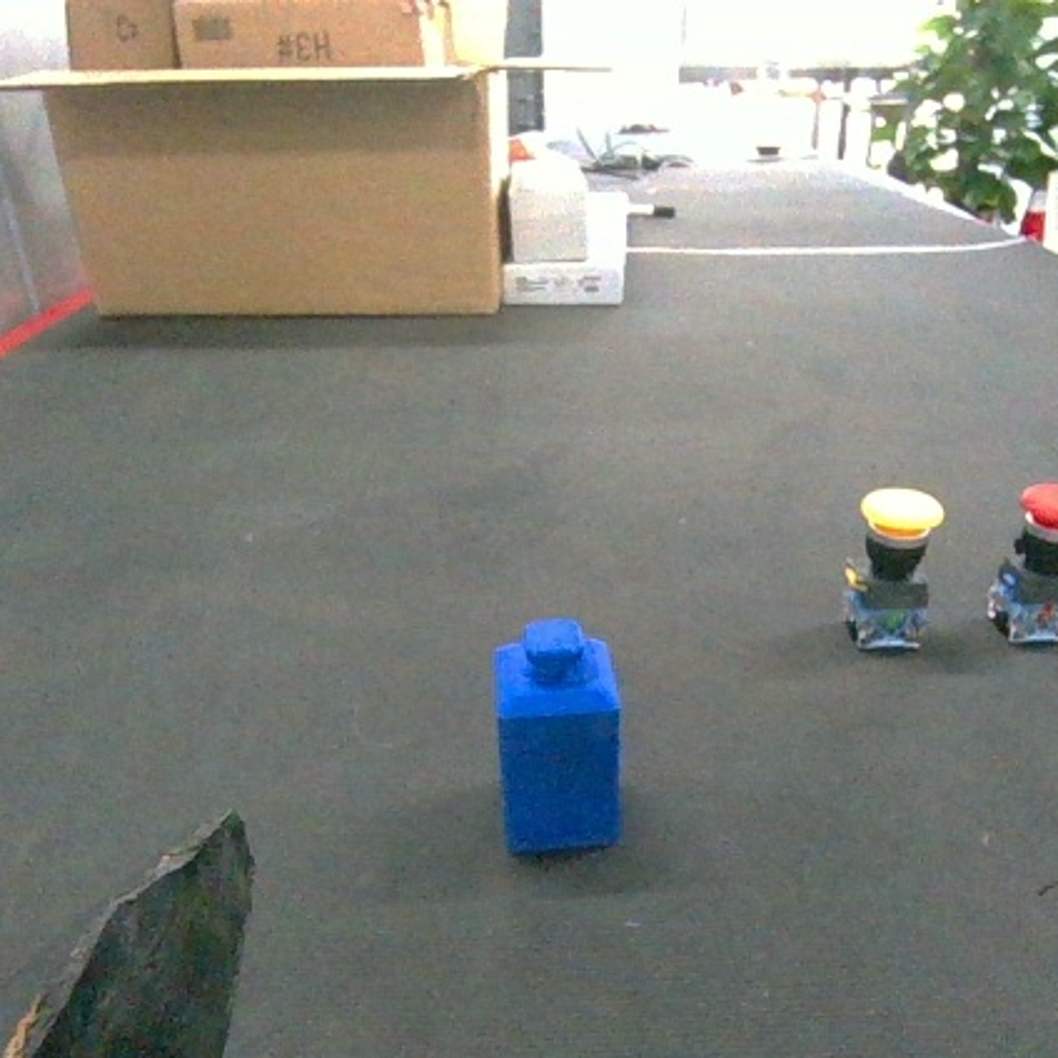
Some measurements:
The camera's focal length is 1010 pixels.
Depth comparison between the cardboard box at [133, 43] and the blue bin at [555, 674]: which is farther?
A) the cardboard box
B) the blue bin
A
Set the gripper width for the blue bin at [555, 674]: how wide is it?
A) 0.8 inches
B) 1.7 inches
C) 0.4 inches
B
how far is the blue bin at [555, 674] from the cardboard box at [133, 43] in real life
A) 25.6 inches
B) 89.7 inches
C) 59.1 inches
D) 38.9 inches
D
